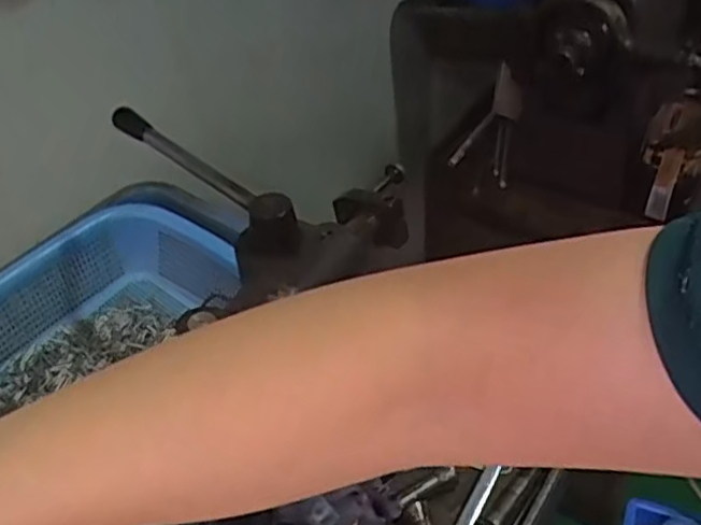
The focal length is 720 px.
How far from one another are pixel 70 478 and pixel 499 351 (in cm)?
13.6

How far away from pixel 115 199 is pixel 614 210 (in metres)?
0.583

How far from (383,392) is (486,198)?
0.710 meters

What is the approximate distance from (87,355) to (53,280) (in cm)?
8.3

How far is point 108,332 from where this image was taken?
73.6 centimetres

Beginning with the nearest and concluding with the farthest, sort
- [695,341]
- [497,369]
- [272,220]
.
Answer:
[695,341] < [497,369] < [272,220]

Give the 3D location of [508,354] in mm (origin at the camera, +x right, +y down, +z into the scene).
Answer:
(45, 26, 206)

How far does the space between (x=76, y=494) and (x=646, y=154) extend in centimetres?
73.6

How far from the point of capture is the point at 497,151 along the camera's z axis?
999 millimetres

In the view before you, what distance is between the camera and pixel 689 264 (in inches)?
7.13

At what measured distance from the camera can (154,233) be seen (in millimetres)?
746

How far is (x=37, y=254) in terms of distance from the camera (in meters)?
0.693

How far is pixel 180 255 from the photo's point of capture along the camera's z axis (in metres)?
0.750

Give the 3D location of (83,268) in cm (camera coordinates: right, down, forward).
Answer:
(-27.5, 0.6, 73.8)

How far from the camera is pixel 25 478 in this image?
218 mm

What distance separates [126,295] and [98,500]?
22.90 inches

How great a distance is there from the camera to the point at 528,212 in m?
0.928

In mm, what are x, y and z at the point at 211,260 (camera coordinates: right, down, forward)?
(-142, -2, 733)

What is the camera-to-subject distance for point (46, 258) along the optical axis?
699mm

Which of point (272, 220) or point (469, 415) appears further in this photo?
point (272, 220)

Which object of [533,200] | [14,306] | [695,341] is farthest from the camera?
[533,200]

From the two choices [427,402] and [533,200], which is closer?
[427,402]

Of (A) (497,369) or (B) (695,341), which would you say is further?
(A) (497,369)
